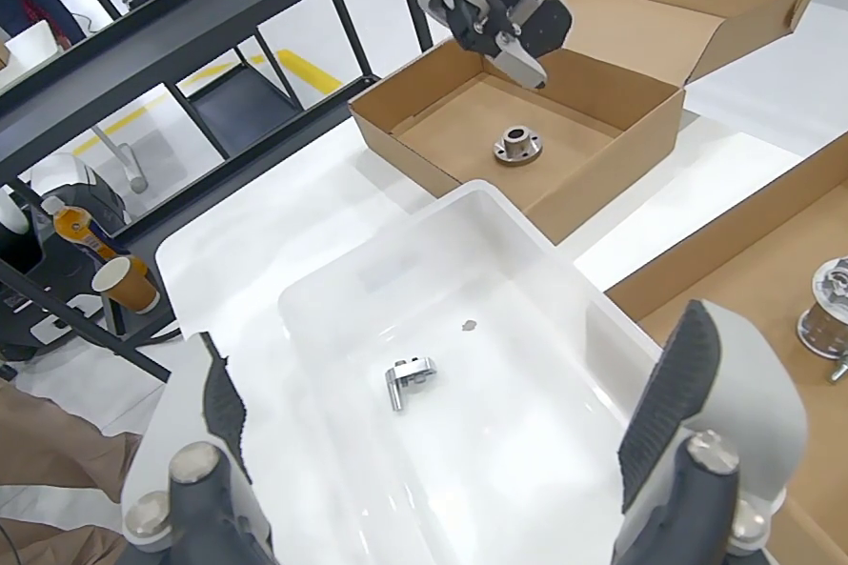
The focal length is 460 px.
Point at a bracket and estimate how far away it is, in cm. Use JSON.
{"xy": [411, 380], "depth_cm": 38.6}
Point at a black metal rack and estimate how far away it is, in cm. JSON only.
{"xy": [137, 66], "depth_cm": 71.4}
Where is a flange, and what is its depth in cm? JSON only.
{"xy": [517, 148], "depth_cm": 50.5}
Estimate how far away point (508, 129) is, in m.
0.548
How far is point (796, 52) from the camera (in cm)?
139.2
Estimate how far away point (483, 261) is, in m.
0.436
